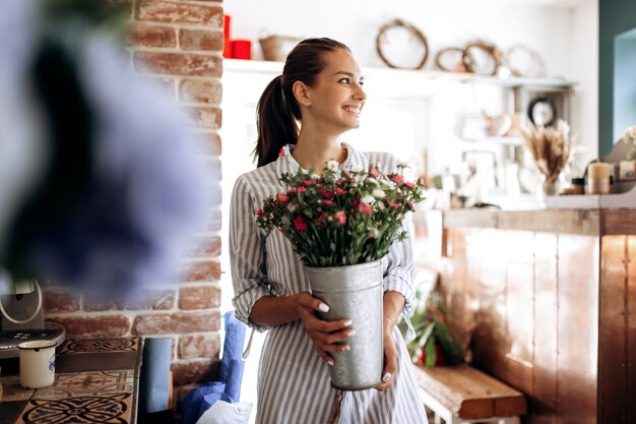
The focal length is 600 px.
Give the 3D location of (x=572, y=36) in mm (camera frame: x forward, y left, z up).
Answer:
(4891, -2071, 1430)

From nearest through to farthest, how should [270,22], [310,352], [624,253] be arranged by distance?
[310,352] → [624,253] → [270,22]

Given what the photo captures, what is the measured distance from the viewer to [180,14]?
161 cm

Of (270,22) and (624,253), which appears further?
(270,22)

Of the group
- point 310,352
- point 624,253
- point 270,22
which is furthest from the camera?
point 270,22

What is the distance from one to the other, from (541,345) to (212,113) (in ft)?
6.12

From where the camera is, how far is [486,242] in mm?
3207

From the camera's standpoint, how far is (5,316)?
1.34 meters

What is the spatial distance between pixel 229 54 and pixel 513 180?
2.32 m

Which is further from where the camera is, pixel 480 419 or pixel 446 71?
pixel 446 71

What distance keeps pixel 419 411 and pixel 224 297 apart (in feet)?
8.71

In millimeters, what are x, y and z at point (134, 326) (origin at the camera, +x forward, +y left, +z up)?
(1650, 504, -315)

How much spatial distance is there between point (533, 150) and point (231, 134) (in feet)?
6.47

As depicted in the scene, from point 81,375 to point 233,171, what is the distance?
2933 millimetres

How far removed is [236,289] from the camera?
1.15 meters

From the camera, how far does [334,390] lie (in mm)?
1050

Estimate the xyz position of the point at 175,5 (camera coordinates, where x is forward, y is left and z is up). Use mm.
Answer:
(1592, 378, 546)

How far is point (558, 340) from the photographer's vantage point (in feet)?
8.41

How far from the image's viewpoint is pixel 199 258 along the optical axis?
5.56 feet

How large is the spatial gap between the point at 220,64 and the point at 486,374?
2.22 meters

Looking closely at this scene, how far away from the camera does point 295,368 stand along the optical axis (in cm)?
108

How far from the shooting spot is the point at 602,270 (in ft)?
7.57

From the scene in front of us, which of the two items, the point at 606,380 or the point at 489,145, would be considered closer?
the point at 606,380
